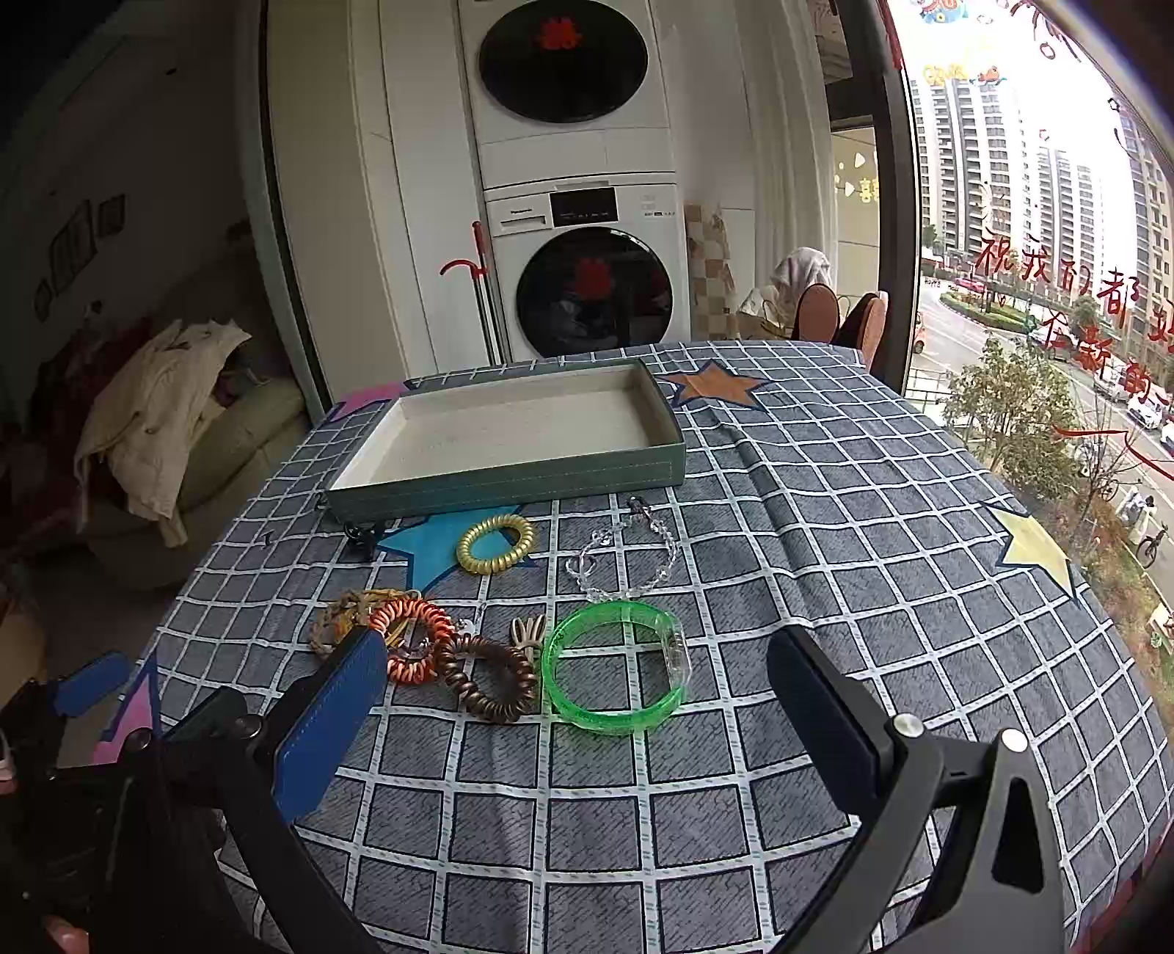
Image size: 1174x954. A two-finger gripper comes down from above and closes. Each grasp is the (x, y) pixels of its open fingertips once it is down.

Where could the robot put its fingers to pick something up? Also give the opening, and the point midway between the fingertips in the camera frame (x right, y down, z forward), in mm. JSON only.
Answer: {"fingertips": [[339, 539], [390, 554]], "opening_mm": 61, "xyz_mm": [-159, 34, 314]}

